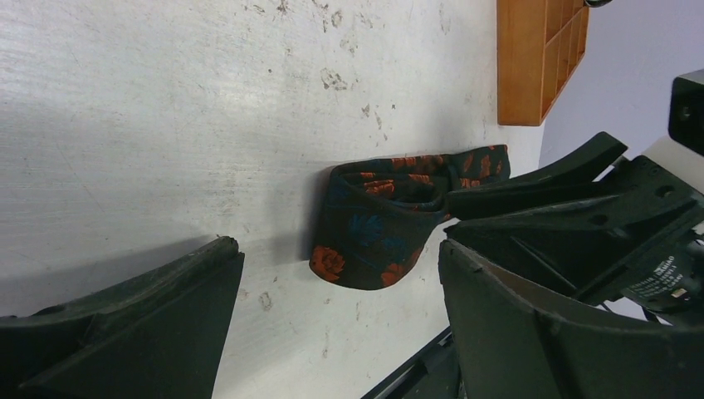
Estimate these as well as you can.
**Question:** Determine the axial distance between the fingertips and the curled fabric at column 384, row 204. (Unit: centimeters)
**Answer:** 3.3 cm

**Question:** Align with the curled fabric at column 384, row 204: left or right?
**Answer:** Right

